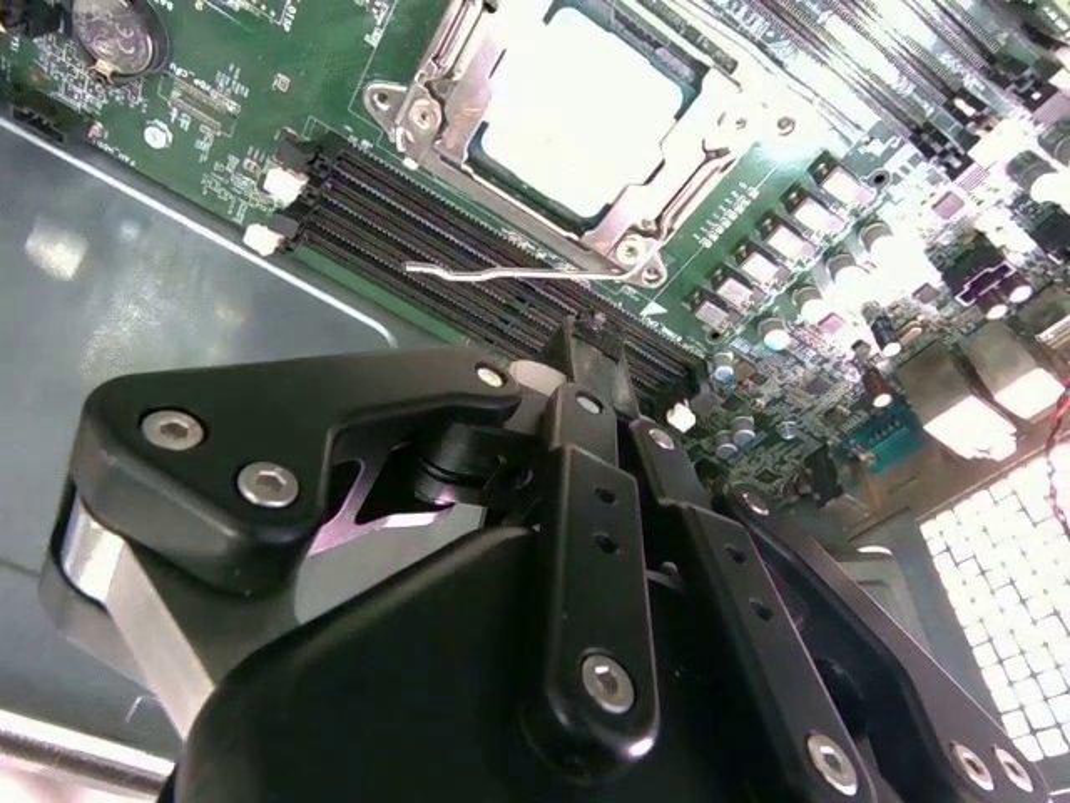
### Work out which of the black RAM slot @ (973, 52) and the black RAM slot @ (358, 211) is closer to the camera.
the black RAM slot @ (973, 52)

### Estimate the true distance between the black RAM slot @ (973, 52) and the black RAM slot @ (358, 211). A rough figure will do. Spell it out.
seventeen centimetres

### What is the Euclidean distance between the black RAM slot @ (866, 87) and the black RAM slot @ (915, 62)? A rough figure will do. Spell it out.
one centimetre

